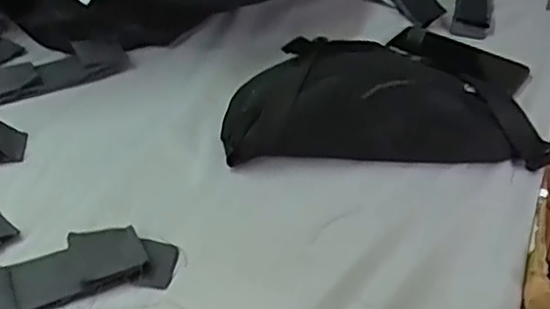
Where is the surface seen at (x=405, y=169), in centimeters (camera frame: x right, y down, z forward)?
(12.6, 1.4, 61.4)

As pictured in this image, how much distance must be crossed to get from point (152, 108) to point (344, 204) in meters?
0.24

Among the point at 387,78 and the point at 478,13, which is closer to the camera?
the point at 387,78

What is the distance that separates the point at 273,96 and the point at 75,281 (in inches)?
9.39

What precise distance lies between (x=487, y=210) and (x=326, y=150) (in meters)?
0.16

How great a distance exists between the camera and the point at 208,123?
2.060ft

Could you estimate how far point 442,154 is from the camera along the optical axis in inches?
24.30

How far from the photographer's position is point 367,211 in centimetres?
57.3

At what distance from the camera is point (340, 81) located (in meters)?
0.61

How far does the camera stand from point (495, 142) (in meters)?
0.61

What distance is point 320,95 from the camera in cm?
60.4

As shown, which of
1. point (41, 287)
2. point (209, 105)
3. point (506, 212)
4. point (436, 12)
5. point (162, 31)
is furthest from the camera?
point (436, 12)

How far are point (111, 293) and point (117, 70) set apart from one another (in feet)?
1.03

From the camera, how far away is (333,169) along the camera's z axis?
600 mm

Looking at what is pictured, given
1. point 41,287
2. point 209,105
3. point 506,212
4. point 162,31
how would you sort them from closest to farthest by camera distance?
point 41,287
point 506,212
point 209,105
point 162,31

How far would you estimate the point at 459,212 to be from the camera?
58.3 cm

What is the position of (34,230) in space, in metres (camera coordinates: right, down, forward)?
(-0.194, 0.061, 0.518)

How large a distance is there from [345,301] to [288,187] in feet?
0.42

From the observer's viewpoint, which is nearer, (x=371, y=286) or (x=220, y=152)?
(x=371, y=286)

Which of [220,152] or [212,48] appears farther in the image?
[212,48]

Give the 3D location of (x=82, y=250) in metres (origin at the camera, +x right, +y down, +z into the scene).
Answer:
(-0.147, 0.073, 0.492)

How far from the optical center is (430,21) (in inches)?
32.54

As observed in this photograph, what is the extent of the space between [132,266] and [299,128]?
8.22 inches
